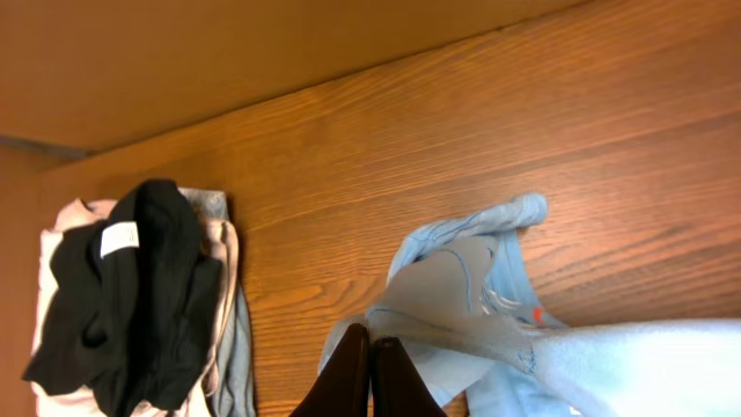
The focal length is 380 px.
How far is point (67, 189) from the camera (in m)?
0.590
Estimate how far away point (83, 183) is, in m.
0.582
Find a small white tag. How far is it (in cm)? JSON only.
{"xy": [119, 233], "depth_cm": 35.7}
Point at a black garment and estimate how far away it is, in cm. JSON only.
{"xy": [130, 316], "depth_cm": 31.8}
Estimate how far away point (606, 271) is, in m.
0.361
